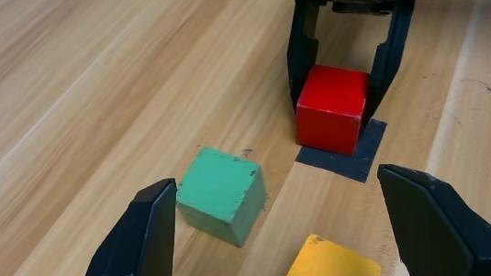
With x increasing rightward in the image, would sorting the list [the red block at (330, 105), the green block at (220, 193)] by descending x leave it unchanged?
yes
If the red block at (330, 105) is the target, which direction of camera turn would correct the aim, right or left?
right
